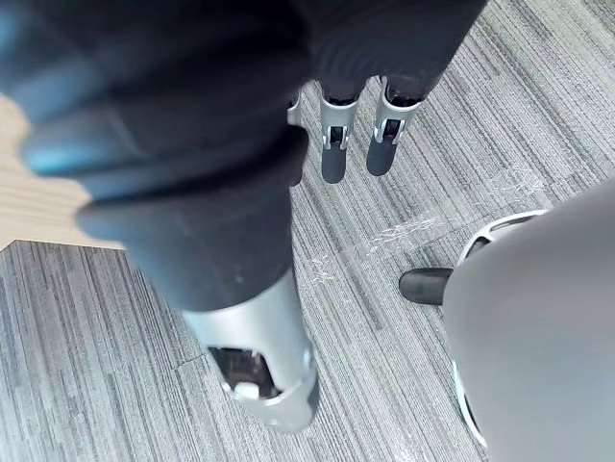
pixel x=54, y=343 camera depth ... 87.5 cm
pixel x=69, y=416 or pixel x=359, y=444 farther away ... pixel x=69, y=416
pixel x=185, y=427 distance from lens ... 69.2 cm
pixel x=438, y=432 depth estimate ... 52.6 cm
spatial distance pixel x=54, y=343 to pixel x=359, y=444 ... 91.0 cm
